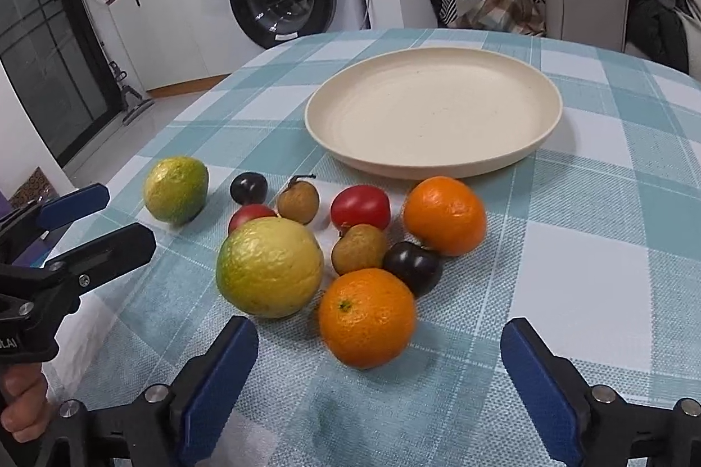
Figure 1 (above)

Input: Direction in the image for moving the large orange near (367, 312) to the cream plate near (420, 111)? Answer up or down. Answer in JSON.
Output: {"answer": "up"}
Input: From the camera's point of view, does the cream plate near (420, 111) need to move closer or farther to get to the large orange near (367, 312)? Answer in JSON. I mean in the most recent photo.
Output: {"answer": "closer"}
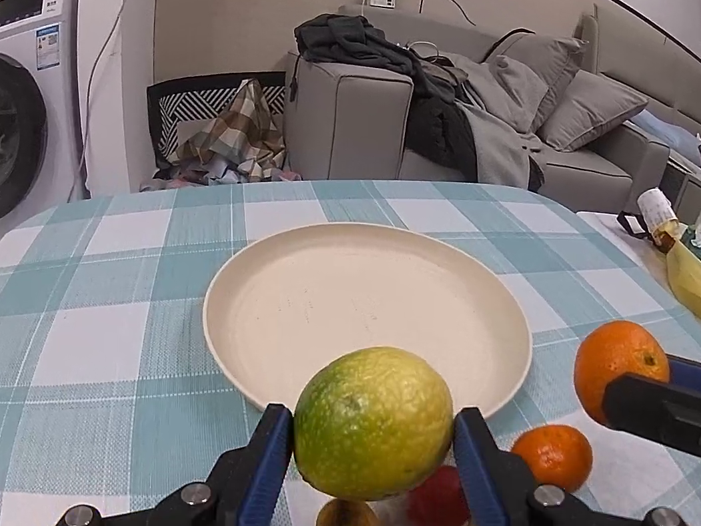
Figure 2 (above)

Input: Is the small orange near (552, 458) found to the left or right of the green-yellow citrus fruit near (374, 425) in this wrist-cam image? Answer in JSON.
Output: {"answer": "right"}
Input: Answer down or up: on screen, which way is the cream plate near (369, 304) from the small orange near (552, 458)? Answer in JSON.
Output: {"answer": "up"}
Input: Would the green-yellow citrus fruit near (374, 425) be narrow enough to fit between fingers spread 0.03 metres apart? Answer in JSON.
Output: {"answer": false}
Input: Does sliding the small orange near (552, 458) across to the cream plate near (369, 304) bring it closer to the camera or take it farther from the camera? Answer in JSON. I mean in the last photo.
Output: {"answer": "farther"}
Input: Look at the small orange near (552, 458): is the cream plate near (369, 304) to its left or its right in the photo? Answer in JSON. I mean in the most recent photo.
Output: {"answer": "left"}
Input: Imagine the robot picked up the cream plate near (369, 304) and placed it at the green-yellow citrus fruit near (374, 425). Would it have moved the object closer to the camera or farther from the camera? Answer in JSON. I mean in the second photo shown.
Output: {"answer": "closer"}
